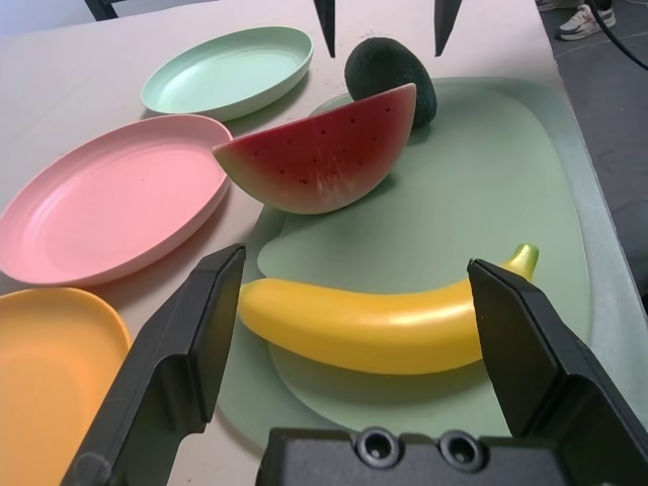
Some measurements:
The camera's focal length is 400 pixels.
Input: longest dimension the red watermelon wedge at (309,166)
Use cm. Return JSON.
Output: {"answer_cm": 11.0}
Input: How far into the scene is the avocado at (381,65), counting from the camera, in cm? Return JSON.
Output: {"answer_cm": 28.5}
